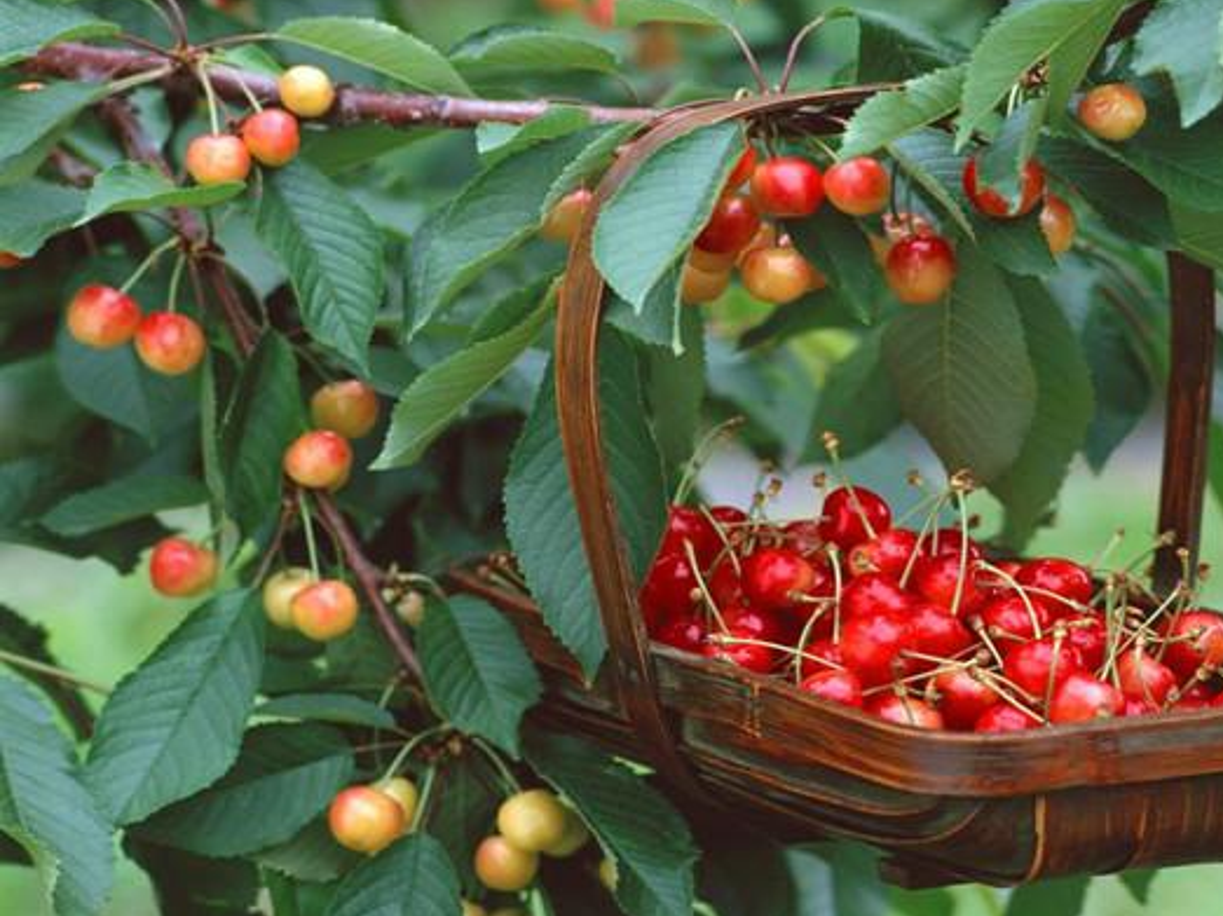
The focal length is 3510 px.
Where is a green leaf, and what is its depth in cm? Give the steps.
Pixel: (558, 511)
Edge pixels: (582, 671), (610, 331)
Size in the image = √((610 - 582)² + (671 - 331)²) = 341 px
Actual size ≈ 10.8 cm
Distance from the camera = focal length × actual size / size in the image = 3510 × 10.8 / 341 = 111.2 cm
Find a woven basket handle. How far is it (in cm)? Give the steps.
Pixel: (589, 408)
Edge pixels: (568, 450), (1207, 338)
Size in the image = √((1207 - 568)² + (450 - 338)²) = 649 px
Actual size ≈ 19.6 cm
Distance from the camera = focal length × actual size / size in the image = 3510 × 19.6 / 649 = 106.0 cm
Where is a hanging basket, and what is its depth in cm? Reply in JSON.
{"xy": [938, 769], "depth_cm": 97.1}
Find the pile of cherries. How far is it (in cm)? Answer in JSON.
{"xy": [935, 619], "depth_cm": 106.1}
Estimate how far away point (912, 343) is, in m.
1.20
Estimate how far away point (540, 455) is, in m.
1.12
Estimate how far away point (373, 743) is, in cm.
117.8
